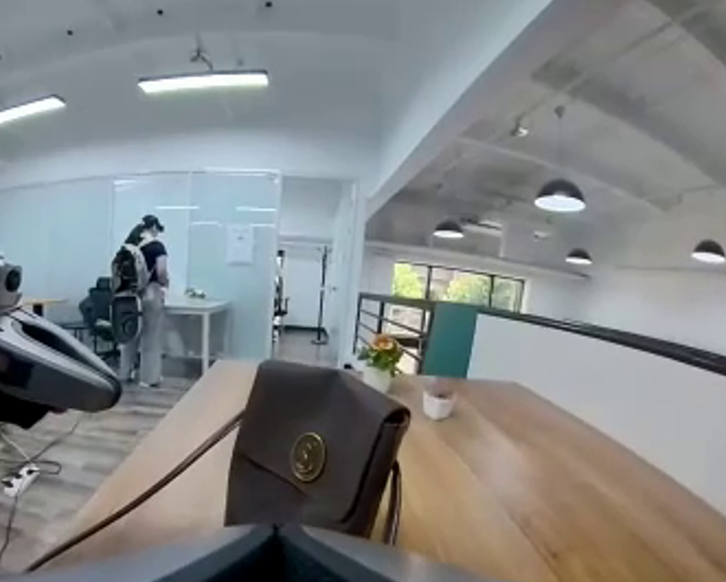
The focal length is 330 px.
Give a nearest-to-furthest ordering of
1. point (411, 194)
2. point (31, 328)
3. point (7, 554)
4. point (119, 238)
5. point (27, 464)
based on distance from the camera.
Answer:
1. point (31, 328)
2. point (7, 554)
3. point (27, 464)
4. point (119, 238)
5. point (411, 194)

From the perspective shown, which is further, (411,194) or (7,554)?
(411,194)

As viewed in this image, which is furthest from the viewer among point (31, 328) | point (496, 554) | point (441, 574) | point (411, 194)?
point (411, 194)

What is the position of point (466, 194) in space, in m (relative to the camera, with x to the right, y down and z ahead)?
(1.782, -1.673, 5.862)

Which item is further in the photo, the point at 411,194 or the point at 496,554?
the point at 411,194

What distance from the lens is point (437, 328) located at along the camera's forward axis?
1995mm

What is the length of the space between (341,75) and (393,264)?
117.67 inches

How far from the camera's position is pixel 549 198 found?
132.32 inches

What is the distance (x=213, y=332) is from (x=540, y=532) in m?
3.84

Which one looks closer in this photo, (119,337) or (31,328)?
(31,328)

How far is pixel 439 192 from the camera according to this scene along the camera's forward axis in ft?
18.97

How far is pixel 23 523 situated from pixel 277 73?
15.175 feet

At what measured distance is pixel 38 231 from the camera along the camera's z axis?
3263 millimetres

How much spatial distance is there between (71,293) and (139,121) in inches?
95.01

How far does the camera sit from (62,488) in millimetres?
966

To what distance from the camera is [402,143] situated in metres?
3.01

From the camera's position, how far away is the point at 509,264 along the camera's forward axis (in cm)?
624.6

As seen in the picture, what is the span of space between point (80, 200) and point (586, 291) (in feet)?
29.30

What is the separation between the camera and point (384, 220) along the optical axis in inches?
224.07

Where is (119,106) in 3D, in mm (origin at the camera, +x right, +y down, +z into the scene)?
(-2925, -2556, 3422)

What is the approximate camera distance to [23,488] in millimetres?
840

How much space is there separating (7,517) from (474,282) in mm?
6527

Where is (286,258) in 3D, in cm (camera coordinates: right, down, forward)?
(-106.5, -48.5, 465.4)
